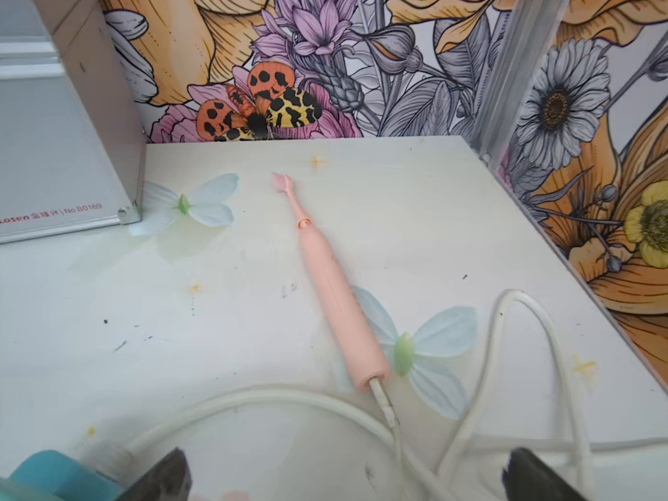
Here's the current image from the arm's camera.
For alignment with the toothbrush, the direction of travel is right.
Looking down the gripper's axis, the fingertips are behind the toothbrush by 9.1 centimetres.
